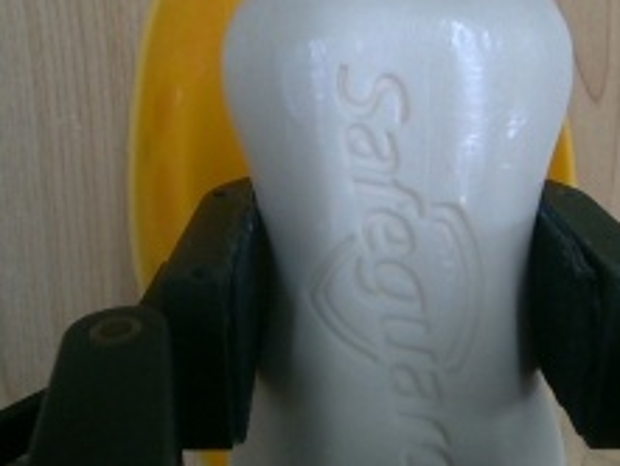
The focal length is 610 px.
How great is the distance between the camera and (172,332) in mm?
74

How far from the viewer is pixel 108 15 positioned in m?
0.148

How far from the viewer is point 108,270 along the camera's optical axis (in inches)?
5.96

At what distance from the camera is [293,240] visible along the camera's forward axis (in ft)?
0.265

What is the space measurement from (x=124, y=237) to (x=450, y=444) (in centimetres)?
10.0

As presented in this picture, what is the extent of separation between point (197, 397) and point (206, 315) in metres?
0.011

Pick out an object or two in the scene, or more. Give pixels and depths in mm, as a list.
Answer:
- white soap bar (394, 225): 75 mm

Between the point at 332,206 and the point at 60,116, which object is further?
the point at 60,116

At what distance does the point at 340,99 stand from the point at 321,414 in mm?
40

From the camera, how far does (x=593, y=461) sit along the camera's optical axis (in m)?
0.170

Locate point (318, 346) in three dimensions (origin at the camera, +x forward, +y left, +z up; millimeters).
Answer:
(80, -1, -15)

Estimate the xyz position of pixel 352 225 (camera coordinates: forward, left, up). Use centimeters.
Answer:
(7.6, -0.5, 0.1)

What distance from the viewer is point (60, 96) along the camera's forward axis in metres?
0.148

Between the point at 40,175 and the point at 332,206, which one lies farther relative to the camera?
the point at 40,175

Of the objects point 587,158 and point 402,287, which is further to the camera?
point 587,158

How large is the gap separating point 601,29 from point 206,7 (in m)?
0.109

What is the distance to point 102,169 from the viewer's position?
15.0cm

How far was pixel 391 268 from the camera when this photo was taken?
3.00 inches
